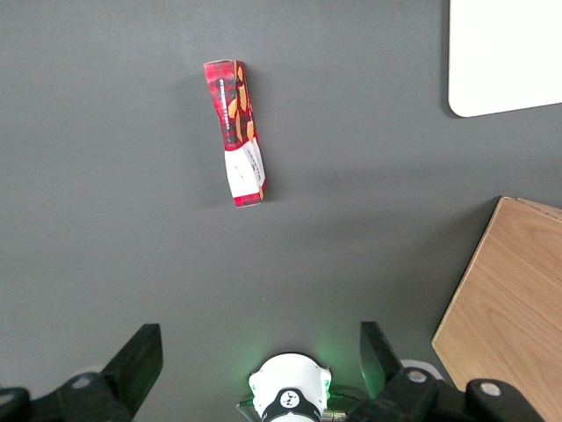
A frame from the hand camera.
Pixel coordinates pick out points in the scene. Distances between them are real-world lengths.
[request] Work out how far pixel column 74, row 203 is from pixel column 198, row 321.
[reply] 13.4 in.
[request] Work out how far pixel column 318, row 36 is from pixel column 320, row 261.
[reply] 15.8 in.
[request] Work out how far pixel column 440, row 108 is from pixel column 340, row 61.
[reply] 7.4 in.
